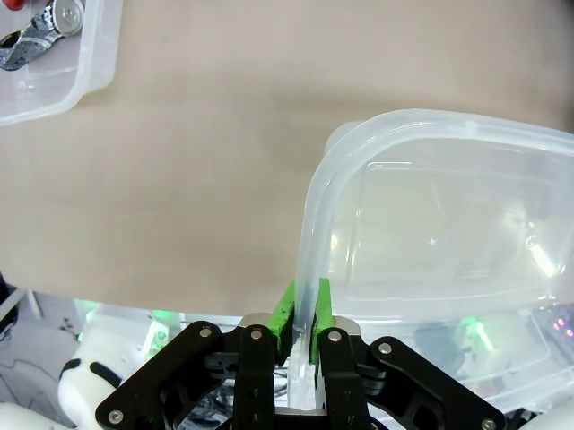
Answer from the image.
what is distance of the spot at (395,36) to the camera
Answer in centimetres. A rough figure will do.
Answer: approximately 29 cm
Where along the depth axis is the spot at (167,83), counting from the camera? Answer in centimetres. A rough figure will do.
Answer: approximately 31 cm
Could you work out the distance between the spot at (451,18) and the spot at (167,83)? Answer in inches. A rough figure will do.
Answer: approximately 13 in
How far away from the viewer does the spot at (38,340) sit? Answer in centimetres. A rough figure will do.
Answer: approximately 156 cm
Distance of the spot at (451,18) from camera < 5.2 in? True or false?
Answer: false
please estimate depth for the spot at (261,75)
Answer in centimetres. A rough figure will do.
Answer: approximately 31 cm
